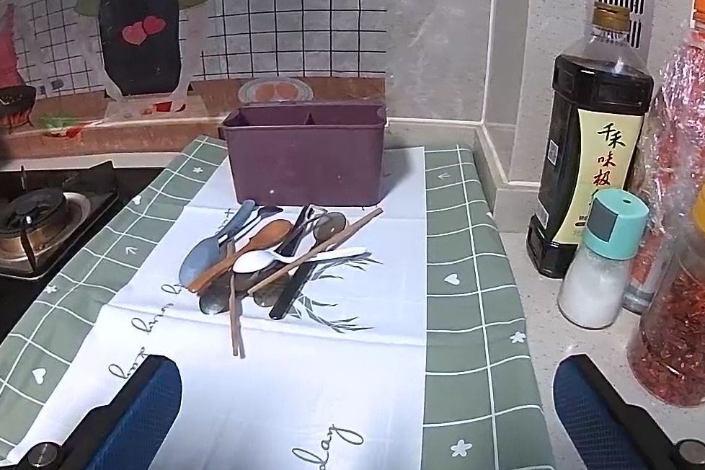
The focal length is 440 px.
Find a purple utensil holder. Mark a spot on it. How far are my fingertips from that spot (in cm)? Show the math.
Where the fingertips would meet: pixel (371, 350), depth ≈ 12.9 cm
Purple utensil holder: pixel (291, 153), depth ≈ 49.7 cm
Forward = object depth - fingertip depth = 49.7 - 12.9 = 36.8 cm
Right of the fingertips ≈ -8.8 cm
Down from the fingertips ≈ -12.2 cm
Total distance = √(forward² + right² + down²) = √(36.8² + (-8.8)² + (-12.2)²) = 39.8 cm
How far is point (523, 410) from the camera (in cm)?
26.2
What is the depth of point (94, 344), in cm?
33.0
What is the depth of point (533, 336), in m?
0.356
